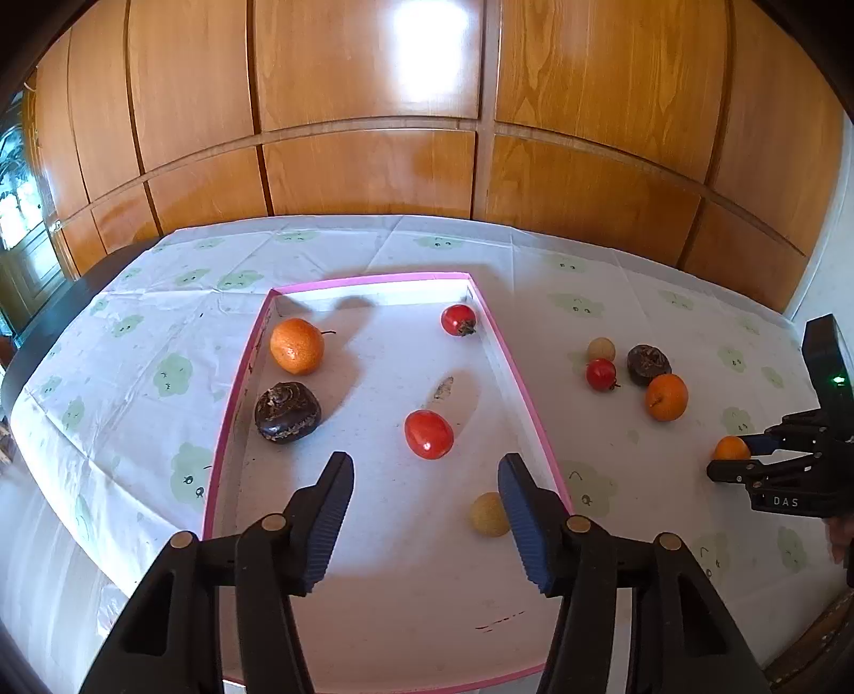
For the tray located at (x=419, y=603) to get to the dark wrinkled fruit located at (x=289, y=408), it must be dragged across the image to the left.
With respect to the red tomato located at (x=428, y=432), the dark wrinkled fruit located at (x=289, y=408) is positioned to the left in the frame.
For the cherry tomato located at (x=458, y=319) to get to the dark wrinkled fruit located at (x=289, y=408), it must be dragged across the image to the left.
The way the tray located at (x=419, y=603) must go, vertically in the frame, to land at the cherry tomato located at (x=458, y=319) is up.
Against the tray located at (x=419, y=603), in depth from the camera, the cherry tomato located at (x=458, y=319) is farther.
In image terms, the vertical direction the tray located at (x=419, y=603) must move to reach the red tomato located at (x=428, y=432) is up.
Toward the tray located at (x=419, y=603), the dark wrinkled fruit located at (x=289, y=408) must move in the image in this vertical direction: down.
